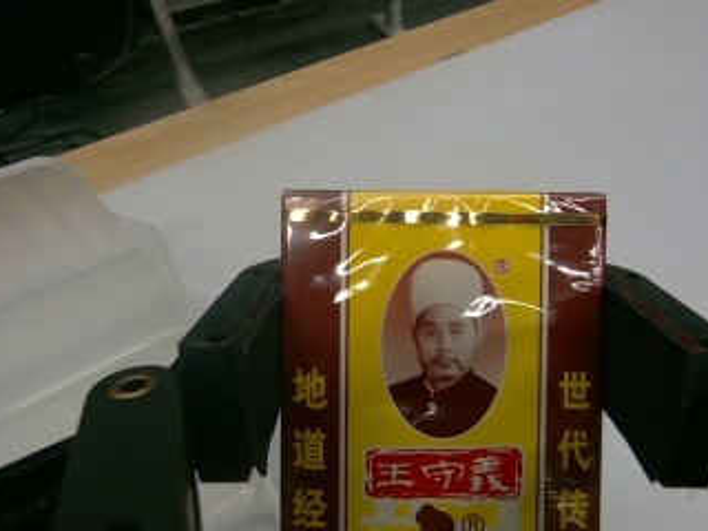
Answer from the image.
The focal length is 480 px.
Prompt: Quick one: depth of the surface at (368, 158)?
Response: 32.4 cm

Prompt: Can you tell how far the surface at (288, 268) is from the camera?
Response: 8.6 cm

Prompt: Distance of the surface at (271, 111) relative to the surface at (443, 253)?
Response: 34.7 cm

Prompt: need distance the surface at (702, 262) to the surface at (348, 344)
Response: 25.3 cm

